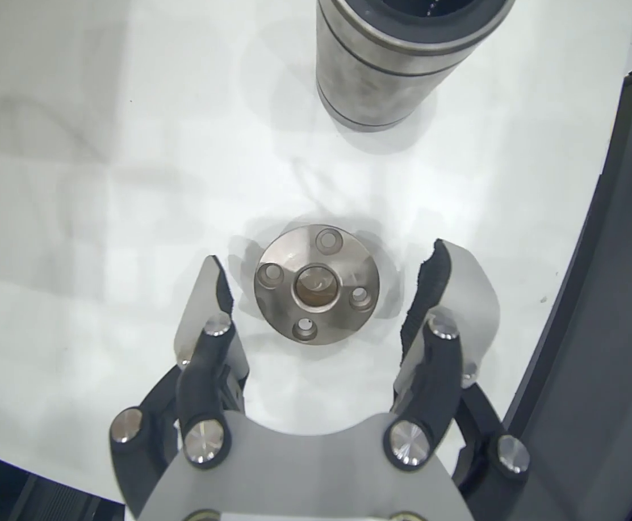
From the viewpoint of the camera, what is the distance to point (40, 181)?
1.151 ft

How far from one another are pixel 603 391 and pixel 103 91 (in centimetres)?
82.2

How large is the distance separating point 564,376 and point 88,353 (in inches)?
27.71

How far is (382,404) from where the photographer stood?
39.0cm

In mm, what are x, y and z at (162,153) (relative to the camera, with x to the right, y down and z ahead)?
(-200, -137, 342)

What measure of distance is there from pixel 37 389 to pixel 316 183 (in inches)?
21.26

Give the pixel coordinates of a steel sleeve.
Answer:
(402,46)

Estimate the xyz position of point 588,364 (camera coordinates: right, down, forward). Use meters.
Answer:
(0.395, 0.151, 0.360)

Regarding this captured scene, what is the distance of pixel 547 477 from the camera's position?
386 millimetres

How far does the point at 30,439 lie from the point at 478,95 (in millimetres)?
863

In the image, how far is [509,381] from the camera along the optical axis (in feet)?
1.260

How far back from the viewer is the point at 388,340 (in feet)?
1.240

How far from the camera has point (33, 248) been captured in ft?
1.194

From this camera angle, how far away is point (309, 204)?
0.354 m

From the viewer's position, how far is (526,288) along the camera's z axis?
1.192 ft

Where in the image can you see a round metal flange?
(317, 290)
